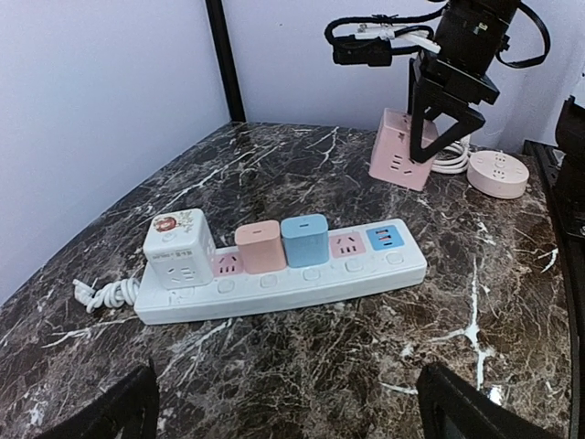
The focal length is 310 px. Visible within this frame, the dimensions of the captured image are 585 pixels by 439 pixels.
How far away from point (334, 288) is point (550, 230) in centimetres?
31.2

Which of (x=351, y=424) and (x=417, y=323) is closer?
(x=351, y=424)

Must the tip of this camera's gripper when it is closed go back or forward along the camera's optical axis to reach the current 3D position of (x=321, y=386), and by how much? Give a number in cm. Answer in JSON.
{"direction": "forward", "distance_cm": 14.1}

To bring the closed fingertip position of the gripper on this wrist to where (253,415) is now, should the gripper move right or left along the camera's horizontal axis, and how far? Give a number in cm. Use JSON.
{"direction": "left", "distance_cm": 2.8}

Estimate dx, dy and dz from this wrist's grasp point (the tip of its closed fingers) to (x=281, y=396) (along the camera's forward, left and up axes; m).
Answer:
(0.138, 0.005, -0.091)

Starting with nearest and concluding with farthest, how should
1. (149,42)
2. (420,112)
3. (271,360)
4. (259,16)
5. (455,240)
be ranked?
(420,112) < (271,360) < (455,240) < (149,42) < (259,16)

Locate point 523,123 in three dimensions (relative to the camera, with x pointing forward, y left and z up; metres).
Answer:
(0.498, -0.493, 0.200)

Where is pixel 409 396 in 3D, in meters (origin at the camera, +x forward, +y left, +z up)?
(0.211, -0.100, -0.141)

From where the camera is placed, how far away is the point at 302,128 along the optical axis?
663mm

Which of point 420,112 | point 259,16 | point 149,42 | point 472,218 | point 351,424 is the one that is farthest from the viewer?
point 259,16

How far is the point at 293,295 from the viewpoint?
28.6 cm

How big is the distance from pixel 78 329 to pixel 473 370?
42.2 centimetres

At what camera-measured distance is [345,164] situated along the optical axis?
0.514 meters

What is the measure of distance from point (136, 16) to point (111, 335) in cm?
58.9

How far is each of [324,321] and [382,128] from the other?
0.627ft

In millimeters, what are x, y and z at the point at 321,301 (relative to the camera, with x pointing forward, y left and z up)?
(295, -35, -78)

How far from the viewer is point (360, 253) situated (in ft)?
1.005

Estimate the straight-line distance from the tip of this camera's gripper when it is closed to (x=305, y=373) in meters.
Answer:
0.171

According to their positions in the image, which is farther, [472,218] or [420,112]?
[472,218]

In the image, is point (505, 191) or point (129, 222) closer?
point (505, 191)

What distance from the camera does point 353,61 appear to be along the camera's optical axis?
9.80 inches

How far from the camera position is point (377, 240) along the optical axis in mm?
317

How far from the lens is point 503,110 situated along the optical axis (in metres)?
0.507

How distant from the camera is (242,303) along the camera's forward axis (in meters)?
0.287

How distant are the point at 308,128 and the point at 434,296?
47.6 centimetres

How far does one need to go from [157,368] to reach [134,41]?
59.2 cm

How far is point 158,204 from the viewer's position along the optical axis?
19.74 inches
